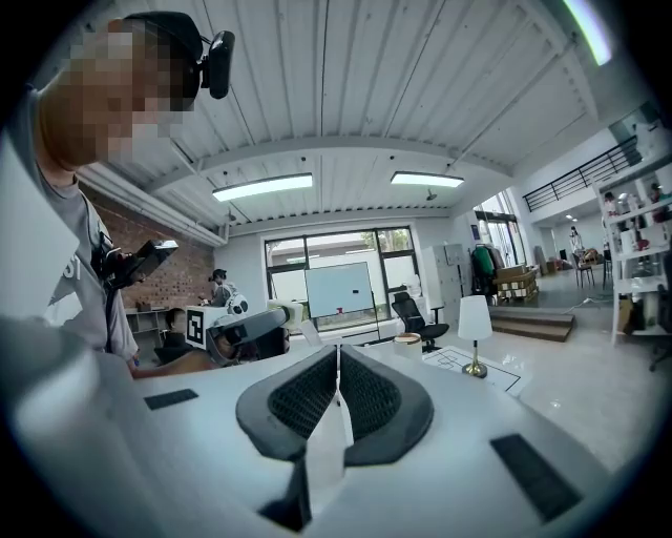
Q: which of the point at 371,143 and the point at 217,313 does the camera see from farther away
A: point at 371,143
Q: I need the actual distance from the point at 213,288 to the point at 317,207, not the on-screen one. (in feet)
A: 9.1
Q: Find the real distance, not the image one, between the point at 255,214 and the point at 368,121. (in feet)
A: 8.3
